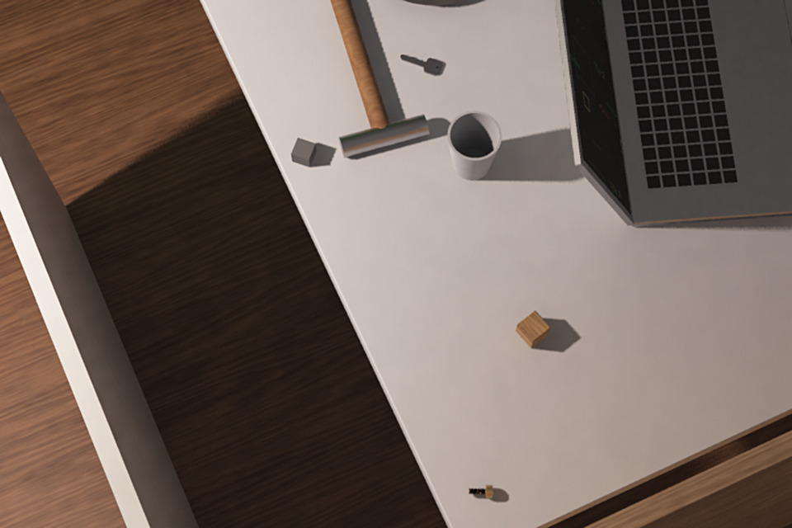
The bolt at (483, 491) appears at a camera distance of 5.7 feet.
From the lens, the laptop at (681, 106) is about 6.2 feet away.
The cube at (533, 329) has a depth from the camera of 5.8 feet.
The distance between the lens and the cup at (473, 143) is 6.2 feet.
